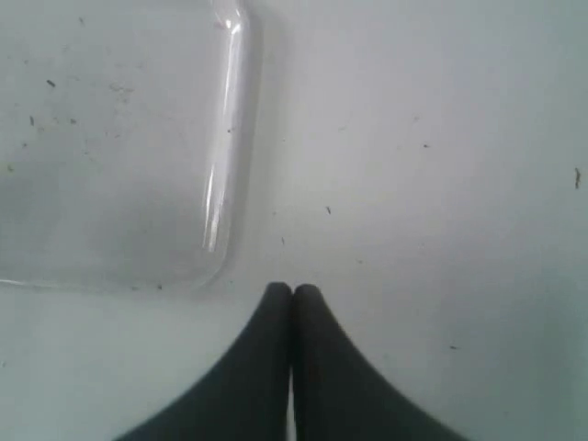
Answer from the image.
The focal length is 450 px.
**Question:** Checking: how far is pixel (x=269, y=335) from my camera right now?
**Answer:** Somewhere near 8.9 centimeters.

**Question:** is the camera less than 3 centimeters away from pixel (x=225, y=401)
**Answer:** no

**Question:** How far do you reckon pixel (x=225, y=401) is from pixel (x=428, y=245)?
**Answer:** It's about 23.7 centimeters.

